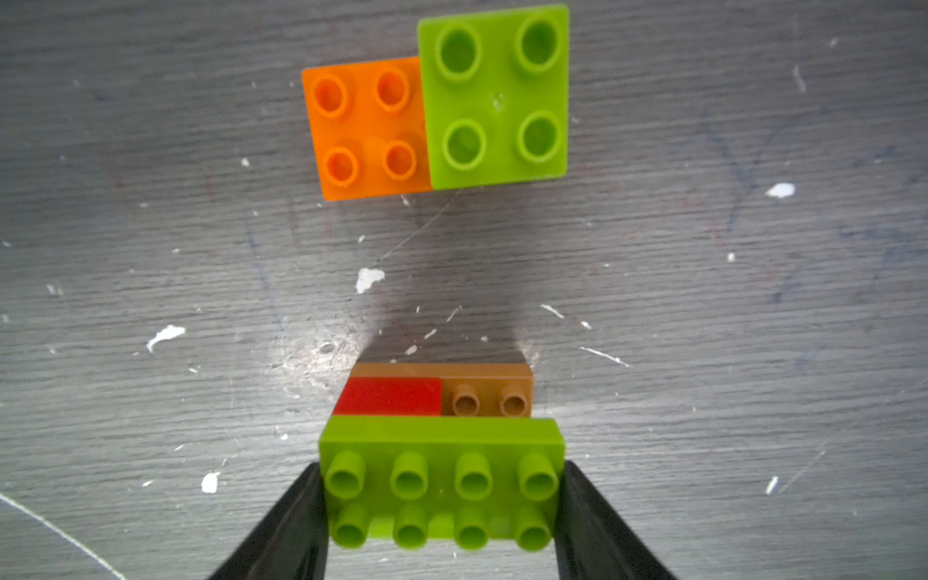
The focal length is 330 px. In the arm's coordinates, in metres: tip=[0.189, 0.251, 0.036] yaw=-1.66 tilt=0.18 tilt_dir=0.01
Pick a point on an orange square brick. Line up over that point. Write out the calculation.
Orange square brick: pixel (365, 109)
Where the gripper would land: (453, 476)
Offset right in the picture ≈ -0.024 m
Offset up in the picture ≈ 0.093 m
Picture right, in the arm's axes = (cos(yaw), sin(yaw)) = (cos(-1.66), sin(-1.66)) = (-0.089, -0.996)
Picture up, in the arm's axes = (-sin(yaw), cos(yaw)) = (0.996, -0.089)
Move = offset right * picture right + offset up * picture up = -0.024 * (-0.089, -0.996) + 0.093 * (0.996, -0.089) = (0.095, 0.016) m
Target = tip + move = (0.189, 0.251) + (0.095, 0.016) = (0.284, 0.267) m
Distance to move = sqrt(0.095^2 + 0.016^2) = 0.096 m
Lined up already (within 0.02 m)? 0.096 >= 0.02, so no
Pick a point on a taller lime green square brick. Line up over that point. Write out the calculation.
Taller lime green square brick: pixel (494, 59)
Where the gripper would land: (453, 476)
Offset right in the picture ≈ 0.007 m
Offset up in the picture ≈ 0.098 m
Picture right, in the arm's axes = (cos(yaw), sin(yaw)) = (cos(-1.66), sin(-1.66)) = (-0.089, -0.996)
Picture up, in the arm's axes = (-sin(yaw), cos(yaw)) = (0.996, -0.089)
Move = offset right * picture right + offset up * picture up = 0.007 * (-0.089, -0.996) + 0.098 * (0.996, -0.089) = (0.097, -0.016) m
Target = tip + move = (0.189, 0.251) + (0.097, -0.016) = (0.286, 0.235) m
Distance to move = sqrt(0.097^2 + (-0.016)^2) = 0.098 m
Lined up already (within 0.02 m)? 0.098 >= 0.02, so no
